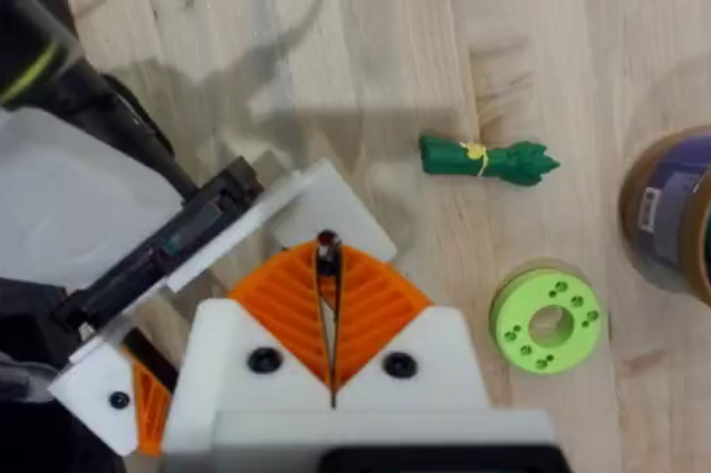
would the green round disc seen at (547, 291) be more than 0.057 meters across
yes
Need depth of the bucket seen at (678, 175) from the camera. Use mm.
roughly 337 millimeters
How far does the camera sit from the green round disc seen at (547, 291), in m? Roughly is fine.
roughly 0.39 meters
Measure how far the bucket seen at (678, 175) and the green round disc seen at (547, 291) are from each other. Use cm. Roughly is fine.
roughly 12 centimeters
